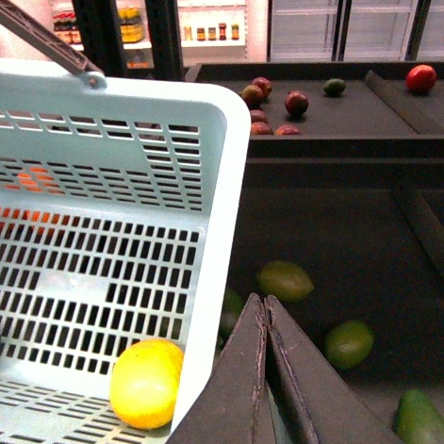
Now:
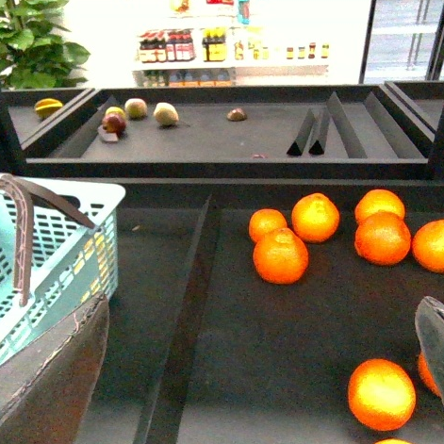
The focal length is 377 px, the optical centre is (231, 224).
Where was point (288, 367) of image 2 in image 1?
hidden
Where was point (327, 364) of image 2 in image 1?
hidden
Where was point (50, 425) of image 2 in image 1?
on the gripper
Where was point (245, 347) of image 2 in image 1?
hidden
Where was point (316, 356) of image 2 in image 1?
hidden
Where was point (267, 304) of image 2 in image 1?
hidden
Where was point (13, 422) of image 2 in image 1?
on the gripper
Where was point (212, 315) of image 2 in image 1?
hidden
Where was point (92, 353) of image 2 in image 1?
on the gripper
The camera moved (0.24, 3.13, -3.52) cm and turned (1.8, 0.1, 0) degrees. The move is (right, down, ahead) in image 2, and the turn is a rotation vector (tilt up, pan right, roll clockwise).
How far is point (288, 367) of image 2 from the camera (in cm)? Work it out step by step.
In image 1: hidden, so can't triangulate
Depth by eye ~ 55.1 cm
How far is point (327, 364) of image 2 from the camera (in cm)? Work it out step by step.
In image 1: hidden, so can't triangulate
Depth by eye ~ 54.9 cm
